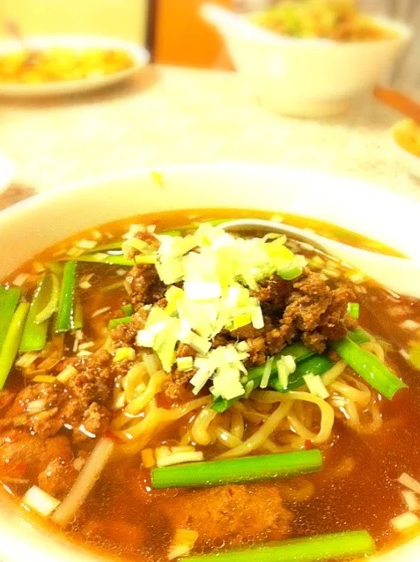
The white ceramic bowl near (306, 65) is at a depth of 31 inches.
